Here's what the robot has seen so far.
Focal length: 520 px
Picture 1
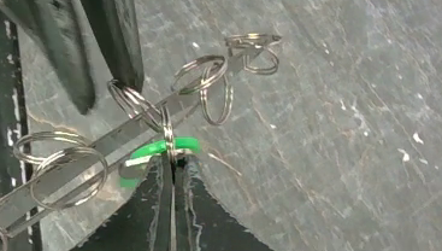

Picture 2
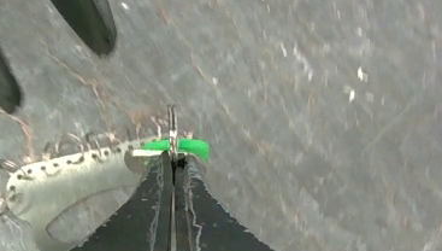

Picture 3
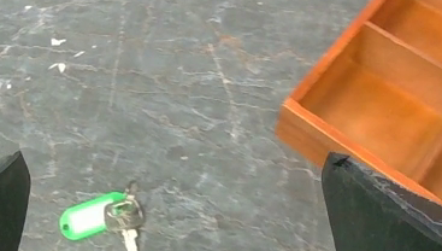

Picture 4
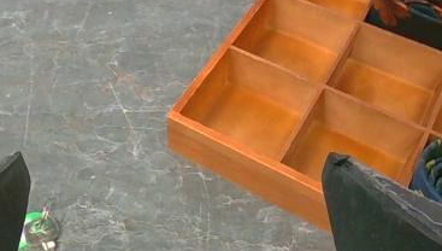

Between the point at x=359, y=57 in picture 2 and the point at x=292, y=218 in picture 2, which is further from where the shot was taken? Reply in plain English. Of the point at x=292, y=218 in picture 2 and the point at x=359, y=57 in picture 2, the one farther from the camera is the point at x=359, y=57 in picture 2.
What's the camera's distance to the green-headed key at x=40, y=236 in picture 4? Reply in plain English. The green-headed key at x=40, y=236 in picture 4 lies at roughly 14.8in from the camera.
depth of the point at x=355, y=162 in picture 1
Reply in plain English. The depth of the point at x=355, y=162 in picture 1 is 19.0in.
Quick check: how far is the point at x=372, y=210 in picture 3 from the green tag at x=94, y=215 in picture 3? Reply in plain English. distance from the point at x=372, y=210 in picture 3 to the green tag at x=94, y=215 in picture 3 is roughly 10.0in
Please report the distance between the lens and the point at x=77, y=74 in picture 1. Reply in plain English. The estimated depth of the point at x=77, y=74 in picture 1 from the camera is 5.4in.
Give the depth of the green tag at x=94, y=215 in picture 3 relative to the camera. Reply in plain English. Along the camera's viewing axis, the green tag at x=94, y=215 in picture 3 is 13.4in out.
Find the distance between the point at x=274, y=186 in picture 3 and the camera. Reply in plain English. Relative to the camera, the point at x=274, y=186 in picture 3 sits at a depth of 14.0in.
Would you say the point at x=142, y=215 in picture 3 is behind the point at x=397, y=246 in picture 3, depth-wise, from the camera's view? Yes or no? yes
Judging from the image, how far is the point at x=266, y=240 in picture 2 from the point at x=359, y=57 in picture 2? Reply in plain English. The real-world distance between the point at x=266, y=240 in picture 2 and the point at x=359, y=57 in picture 2 is approximately 7.8in.
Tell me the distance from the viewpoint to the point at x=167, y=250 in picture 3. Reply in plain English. Along the camera's viewing axis, the point at x=167, y=250 in picture 3 is 13.2in out.
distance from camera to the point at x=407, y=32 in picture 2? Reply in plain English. By my estimate, the point at x=407, y=32 in picture 2 is 20.6in from the camera.
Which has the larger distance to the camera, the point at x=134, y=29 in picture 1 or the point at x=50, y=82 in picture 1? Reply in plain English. Between the point at x=134, y=29 in picture 1 and the point at x=50, y=82 in picture 1, the greater distance from the camera belongs to the point at x=50, y=82 in picture 1.
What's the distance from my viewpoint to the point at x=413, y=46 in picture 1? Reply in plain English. From the lens, the point at x=413, y=46 in picture 1 is about 21.5in away.
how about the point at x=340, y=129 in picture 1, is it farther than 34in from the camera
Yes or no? no
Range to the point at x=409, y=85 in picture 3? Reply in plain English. The scene depth at the point at x=409, y=85 in picture 3 is 14.8in.
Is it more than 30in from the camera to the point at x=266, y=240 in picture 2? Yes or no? no
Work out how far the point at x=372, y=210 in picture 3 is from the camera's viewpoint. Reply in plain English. The z-distance from the camera to the point at x=372, y=210 in picture 3 is 4.6in.
